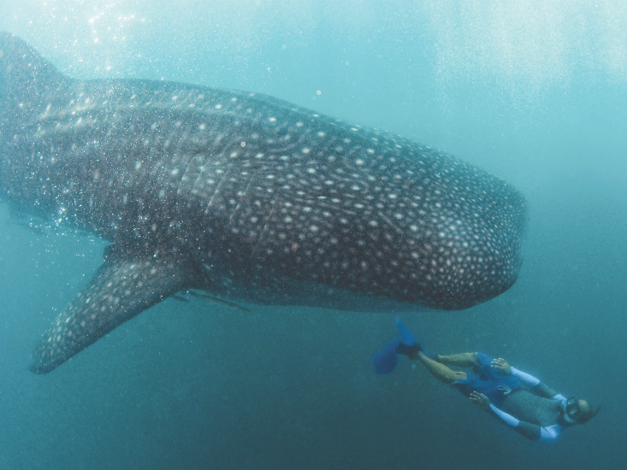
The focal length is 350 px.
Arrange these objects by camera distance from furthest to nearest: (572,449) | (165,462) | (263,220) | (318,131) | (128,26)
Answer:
(128,26) → (572,449) → (165,462) → (318,131) → (263,220)

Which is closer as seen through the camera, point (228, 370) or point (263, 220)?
point (263, 220)

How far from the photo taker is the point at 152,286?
304cm

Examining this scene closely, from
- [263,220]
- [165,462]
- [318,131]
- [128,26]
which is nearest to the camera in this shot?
[263,220]

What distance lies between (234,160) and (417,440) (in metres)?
7.12

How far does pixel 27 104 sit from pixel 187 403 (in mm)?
6219

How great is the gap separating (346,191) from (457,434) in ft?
23.4

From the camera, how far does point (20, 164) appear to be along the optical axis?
4400mm

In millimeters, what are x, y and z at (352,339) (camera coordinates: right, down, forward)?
(744, 2151, 7430)

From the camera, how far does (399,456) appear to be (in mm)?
7396

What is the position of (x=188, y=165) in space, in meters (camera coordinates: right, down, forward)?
(-1.21, -0.67, 3.22)

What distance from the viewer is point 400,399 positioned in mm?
7429

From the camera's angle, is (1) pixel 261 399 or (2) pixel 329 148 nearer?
(2) pixel 329 148

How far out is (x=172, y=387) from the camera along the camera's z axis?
7229mm

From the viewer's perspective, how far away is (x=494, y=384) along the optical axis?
6281 mm

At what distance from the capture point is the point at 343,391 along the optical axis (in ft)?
23.7

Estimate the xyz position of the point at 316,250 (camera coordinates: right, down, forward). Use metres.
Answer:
(0.00, 0.12, 2.74)

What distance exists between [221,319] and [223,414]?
192 centimetres

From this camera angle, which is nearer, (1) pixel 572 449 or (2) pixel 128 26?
(1) pixel 572 449

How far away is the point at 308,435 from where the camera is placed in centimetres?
704

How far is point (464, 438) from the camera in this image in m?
7.80

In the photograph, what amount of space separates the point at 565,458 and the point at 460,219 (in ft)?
30.6

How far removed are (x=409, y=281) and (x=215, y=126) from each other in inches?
90.0
